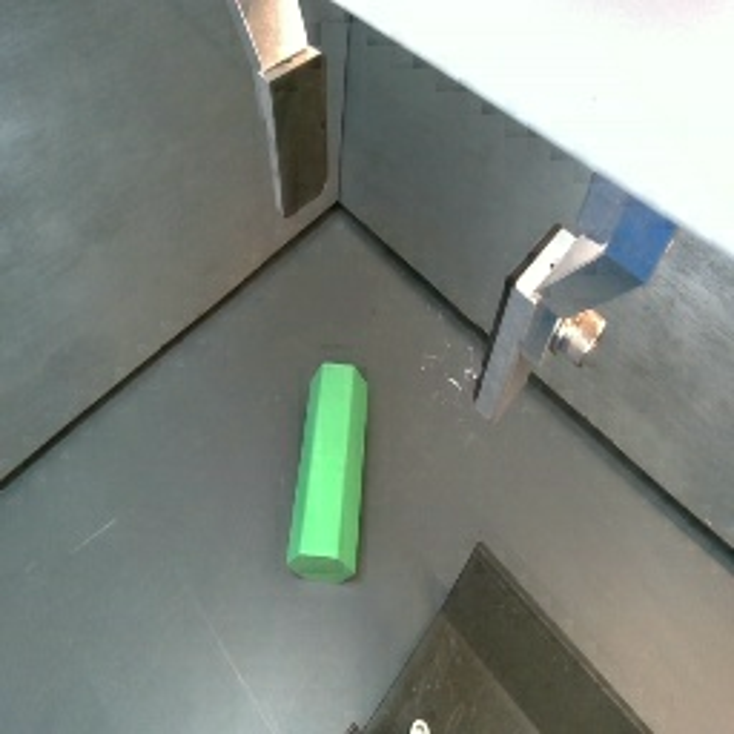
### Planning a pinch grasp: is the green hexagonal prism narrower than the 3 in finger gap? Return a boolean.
true

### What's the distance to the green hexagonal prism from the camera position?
Roughly 10 in from the viewpoint.

